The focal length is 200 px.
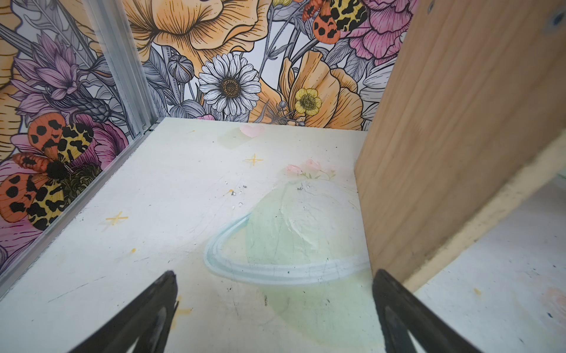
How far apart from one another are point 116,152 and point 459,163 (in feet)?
1.654

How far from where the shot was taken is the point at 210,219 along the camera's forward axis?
247 mm

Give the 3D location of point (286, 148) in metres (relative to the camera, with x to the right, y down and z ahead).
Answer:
(0.020, -0.038, 0.370)

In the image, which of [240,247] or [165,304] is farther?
[240,247]

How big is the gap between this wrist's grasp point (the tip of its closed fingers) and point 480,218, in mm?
112

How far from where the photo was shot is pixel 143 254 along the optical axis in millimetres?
211

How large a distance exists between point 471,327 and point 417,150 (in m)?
0.164

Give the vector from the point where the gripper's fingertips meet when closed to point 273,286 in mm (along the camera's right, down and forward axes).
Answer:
(-1, 56, 101)

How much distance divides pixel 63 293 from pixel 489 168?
0.327 metres

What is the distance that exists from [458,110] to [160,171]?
0.344m

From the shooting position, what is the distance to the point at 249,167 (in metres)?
0.324

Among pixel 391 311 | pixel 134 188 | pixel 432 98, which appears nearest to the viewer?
pixel 391 311

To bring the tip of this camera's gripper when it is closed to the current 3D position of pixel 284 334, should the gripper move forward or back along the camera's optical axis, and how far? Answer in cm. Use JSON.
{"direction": "forward", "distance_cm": 7.5}

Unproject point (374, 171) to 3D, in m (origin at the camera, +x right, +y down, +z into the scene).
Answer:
(0.122, 0.002, 0.245)

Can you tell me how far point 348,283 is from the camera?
20.1 centimetres

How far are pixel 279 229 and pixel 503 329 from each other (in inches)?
8.78

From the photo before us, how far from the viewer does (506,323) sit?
186mm

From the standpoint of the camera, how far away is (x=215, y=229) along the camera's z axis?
0.779ft

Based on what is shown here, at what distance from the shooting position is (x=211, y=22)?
355 mm

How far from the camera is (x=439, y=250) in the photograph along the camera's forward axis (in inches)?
4.92

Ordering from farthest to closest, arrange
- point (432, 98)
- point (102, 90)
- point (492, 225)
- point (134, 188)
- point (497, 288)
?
point (102, 90)
point (134, 188)
point (497, 288)
point (432, 98)
point (492, 225)

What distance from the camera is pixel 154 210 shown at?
0.826 ft

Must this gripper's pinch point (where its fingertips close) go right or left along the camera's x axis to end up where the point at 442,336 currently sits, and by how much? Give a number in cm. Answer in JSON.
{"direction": "right", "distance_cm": 5.0}

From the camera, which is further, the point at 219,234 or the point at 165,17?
the point at 165,17

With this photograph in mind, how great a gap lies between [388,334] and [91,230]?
293 millimetres

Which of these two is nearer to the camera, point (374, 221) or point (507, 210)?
point (507, 210)

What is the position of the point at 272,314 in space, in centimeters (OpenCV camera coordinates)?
(-0.3, 12.1, 17.8)
